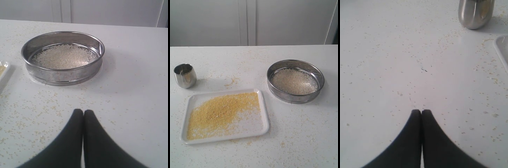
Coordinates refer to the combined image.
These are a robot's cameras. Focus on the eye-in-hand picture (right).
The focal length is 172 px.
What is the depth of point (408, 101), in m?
0.280
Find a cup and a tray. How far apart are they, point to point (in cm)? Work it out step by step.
Cup: at (475, 14), depth ≈ 36.9 cm
Tray: at (503, 40), depth ≈ 35.1 cm
Gap across the image ≈ 7.7 cm
Depth gap = 36.9 − 35.1 = 1.8 cm
Straight-line distance = √(gap across the image² + depth gap²) = √(7.7² + 1.8²) = 7.9 cm
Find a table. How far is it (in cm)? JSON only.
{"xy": [377, 70], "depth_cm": 33.8}
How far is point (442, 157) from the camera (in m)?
0.065
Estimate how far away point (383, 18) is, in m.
0.478
